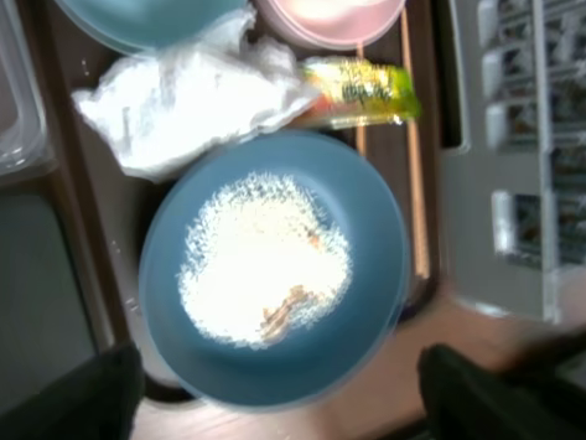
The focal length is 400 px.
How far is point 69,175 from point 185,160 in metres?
0.077

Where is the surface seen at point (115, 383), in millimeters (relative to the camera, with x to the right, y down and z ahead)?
(-39, 36, 87)

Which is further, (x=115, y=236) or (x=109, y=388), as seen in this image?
(x=115, y=236)

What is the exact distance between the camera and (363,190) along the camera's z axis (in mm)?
310

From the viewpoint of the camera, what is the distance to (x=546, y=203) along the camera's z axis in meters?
0.306

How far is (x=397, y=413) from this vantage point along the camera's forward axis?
1.343ft

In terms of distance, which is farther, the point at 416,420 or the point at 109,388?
the point at 416,420

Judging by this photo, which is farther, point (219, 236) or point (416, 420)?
point (416, 420)

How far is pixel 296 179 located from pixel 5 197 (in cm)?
19.9

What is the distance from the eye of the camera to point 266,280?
0.328m

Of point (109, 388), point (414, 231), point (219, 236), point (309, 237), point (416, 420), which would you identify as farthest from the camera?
point (416, 420)

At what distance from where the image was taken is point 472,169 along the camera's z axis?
355 millimetres

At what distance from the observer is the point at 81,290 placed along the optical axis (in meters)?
0.273

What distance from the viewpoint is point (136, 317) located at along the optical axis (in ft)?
0.954

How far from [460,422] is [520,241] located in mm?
309

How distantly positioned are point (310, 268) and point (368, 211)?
0.223 ft

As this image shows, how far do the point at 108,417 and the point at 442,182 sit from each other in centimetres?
36.1

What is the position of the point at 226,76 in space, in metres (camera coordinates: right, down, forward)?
(-0.038, -0.082, 0.229)

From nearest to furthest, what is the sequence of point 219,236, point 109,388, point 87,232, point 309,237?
1. point 109,388
2. point 87,232
3. point 219,236
4. point 309,237

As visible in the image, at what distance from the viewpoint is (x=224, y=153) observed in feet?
0.865

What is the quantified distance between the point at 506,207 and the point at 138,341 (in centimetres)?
31.5

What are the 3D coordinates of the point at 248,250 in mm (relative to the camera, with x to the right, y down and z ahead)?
(-35, 25, 318)

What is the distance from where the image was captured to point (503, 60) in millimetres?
307
